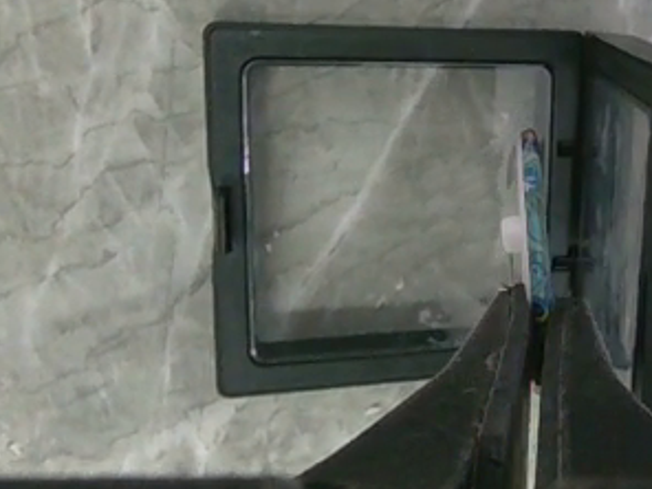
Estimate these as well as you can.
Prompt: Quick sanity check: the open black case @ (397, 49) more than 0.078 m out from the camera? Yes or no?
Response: yes

